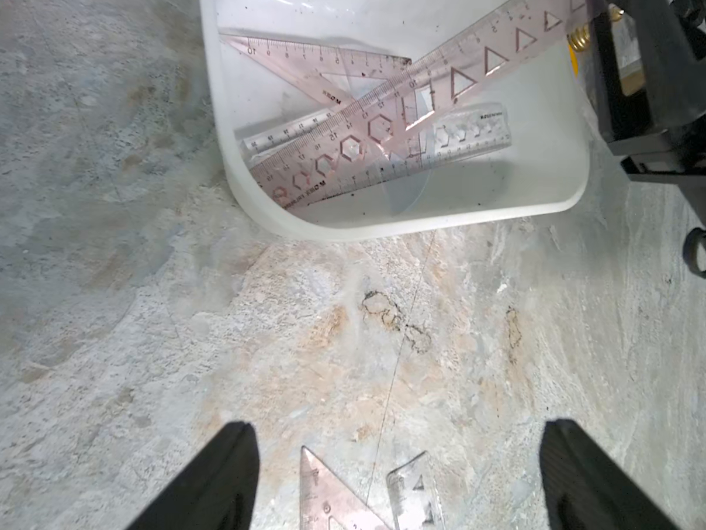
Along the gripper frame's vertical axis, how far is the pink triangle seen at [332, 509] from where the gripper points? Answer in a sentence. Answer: The up/down offset of the pink triangle seen at [332, 509] from the tool axis, in the end effector's frame, is 0.14 m down.
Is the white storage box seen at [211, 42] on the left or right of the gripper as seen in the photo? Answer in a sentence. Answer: Relative to my fingers, the white storage box seen at [211, 42] is on my left.
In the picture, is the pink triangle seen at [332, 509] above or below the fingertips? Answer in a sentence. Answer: In the picture, the pink triangle seen at [332, 509] is below the fingertips.
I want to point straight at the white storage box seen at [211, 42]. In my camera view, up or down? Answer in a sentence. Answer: In the wrist camera frame, the gripper points at the white storage box seen at [211, 42] by going up.
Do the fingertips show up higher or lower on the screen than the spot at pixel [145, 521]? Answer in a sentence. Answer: In the picture, the fingertips appear higher than the spot at pixel [145, 521].
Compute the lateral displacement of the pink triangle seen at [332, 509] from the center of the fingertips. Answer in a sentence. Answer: The left/right displacement of the pink triangle seen at [332, 509] relative to the tool tip is 0.04 m left.
